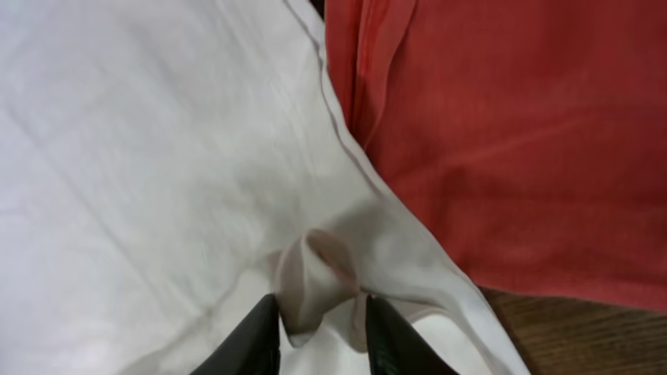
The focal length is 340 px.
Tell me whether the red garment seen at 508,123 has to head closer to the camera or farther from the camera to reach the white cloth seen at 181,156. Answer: farther
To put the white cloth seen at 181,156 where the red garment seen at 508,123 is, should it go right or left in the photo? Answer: right
